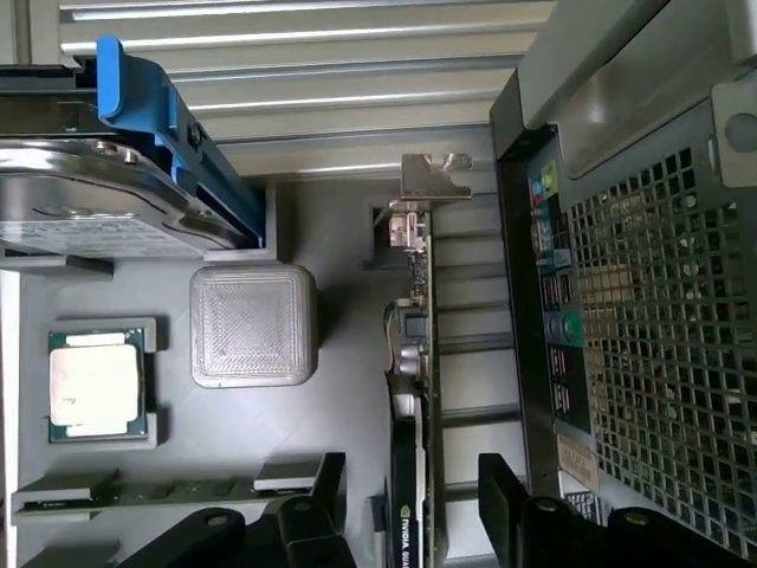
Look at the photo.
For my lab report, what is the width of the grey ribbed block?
2.9 centimetres

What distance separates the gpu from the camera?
17.1 centimetres

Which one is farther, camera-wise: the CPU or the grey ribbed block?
the CPU

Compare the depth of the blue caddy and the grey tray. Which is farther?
the grey tray

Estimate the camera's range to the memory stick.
22.6 centimetres

